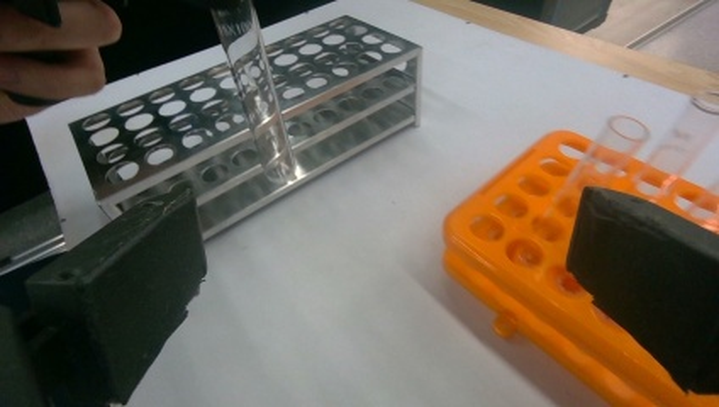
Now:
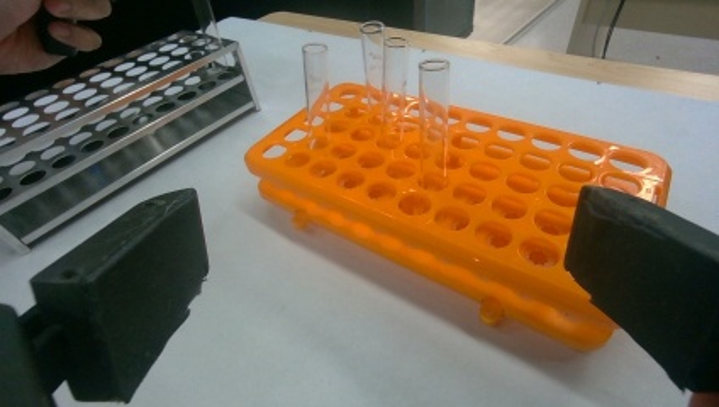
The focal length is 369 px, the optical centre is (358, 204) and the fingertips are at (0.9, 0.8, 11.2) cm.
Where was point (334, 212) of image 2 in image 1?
[563, 338]
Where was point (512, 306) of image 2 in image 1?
out of view
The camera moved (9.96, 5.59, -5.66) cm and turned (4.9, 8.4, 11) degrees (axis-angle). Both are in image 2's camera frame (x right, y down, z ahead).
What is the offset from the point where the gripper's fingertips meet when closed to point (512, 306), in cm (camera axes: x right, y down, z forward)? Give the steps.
Same point in image 1: out of view, so can't triangulate
Depth by eye ~ 18.2 cm
Right of the camera = (x - centre x) * depth / focal length = (512 - 358) * 18.2 / 369 = 7.6 cm
Down from the camera = (y - centre y) * depth / focal length = (306 - 204) * 18.2 / 369 = 5.0 cm
From the fingertips = (right, down, depth) - fingertips = (7.6, 5.0, 18.2) - (0.9, 0.8, 11.2) = (6.7, 4.2, 7.0) cm
Would the fingertips close on that exact spot? no
